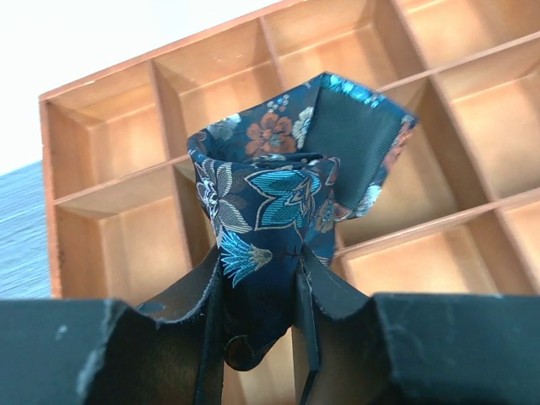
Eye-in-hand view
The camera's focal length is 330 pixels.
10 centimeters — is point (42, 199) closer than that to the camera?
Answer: no
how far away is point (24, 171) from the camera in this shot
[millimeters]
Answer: Roughly 287 millimeters.
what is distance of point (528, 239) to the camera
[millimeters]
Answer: 201 millimeters.
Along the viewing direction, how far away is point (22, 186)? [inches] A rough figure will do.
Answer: It's about 11 inches away.
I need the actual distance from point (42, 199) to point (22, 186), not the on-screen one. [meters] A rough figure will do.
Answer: Estimated: 0.03 meters.
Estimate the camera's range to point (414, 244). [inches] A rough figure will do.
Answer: Point (414, 244) sits about 8 inches away.
